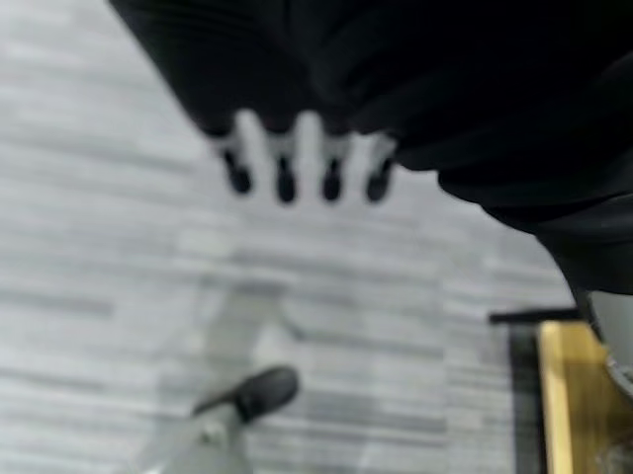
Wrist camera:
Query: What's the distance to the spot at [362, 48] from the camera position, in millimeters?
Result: 91 millimeters.
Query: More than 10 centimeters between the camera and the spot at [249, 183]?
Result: Yes.
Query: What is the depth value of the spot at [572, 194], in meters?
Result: 0.103 meters.
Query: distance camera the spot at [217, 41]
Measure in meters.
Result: 0.083 meters.
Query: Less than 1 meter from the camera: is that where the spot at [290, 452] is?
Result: Yes.
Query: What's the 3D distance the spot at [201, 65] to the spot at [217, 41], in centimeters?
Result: 1.0 centimeters.
